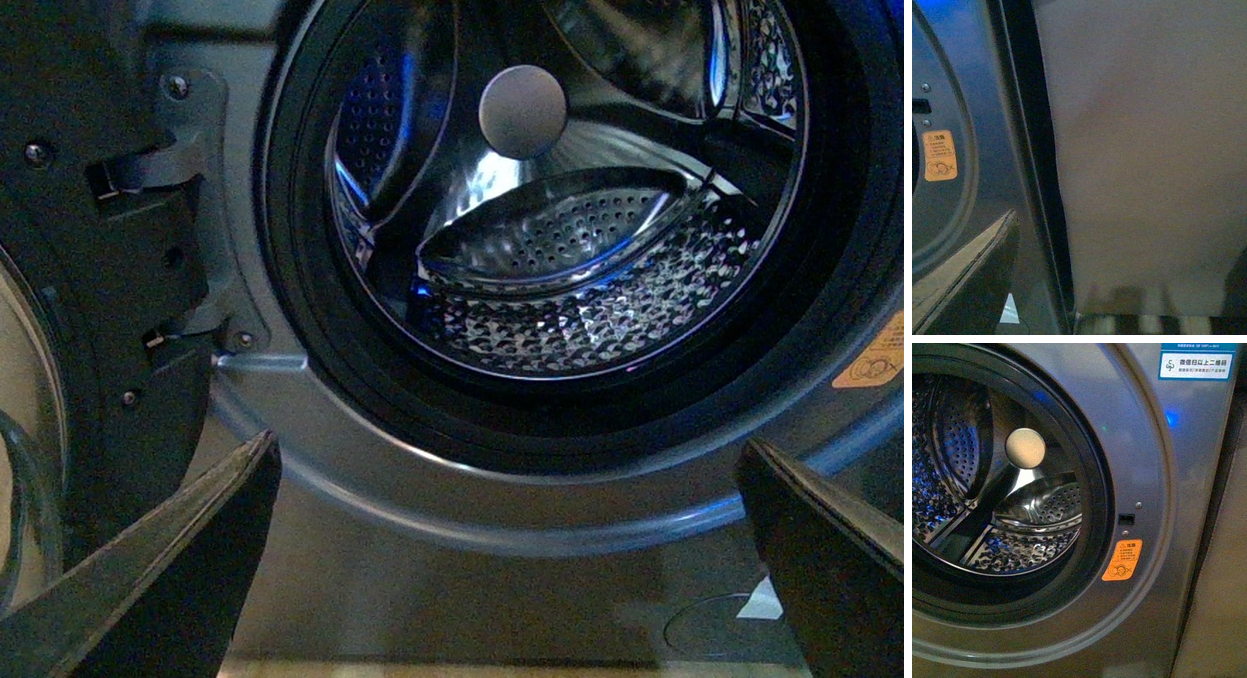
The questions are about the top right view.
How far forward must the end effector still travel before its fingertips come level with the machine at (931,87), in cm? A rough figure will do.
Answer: 21 cm
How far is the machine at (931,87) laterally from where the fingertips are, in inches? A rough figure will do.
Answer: left 7 in
